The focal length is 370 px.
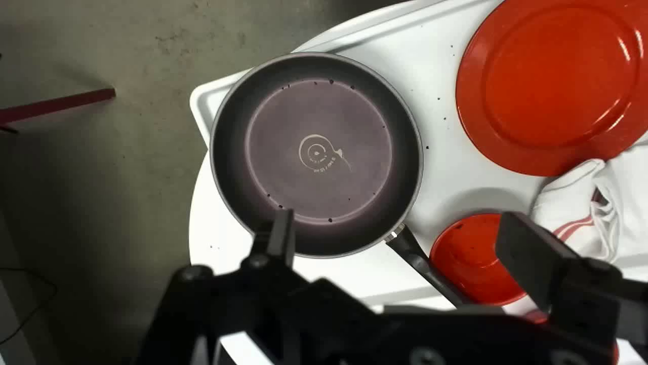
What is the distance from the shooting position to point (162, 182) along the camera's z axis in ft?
5.442

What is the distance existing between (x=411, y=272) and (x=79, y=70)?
62.16 inches

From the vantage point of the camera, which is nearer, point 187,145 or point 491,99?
point 491,99

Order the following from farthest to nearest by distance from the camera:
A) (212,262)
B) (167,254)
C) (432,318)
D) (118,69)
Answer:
(167,254), (118,69), (212,262), (432,318)

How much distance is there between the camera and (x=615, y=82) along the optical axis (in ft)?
1.602

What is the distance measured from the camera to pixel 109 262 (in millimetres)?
1880

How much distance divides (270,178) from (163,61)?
109.8cm

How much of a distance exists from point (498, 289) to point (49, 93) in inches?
72.45

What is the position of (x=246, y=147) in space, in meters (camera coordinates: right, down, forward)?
(-0.127, -0.060, 0.603)

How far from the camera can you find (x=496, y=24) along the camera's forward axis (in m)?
0.475

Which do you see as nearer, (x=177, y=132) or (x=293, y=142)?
(x=293, y=142)

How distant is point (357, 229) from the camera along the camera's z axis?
0.615 meters

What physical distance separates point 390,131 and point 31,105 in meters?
1.238

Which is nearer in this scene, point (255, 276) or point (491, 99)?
point (255, 276)

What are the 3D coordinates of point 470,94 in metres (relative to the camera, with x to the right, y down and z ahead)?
(0.200, -0.124, 0.511)

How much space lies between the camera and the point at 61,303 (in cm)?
205.0

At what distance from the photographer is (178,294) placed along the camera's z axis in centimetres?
10.0

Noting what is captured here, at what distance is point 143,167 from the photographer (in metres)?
1.645

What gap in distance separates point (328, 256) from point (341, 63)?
0.292m

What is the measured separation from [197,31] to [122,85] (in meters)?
0.412

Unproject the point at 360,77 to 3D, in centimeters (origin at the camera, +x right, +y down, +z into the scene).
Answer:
(4.9, -14.6, 50.9)

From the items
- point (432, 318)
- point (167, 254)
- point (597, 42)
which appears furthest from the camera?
point (167, 254)

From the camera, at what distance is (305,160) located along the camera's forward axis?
23.63 inches
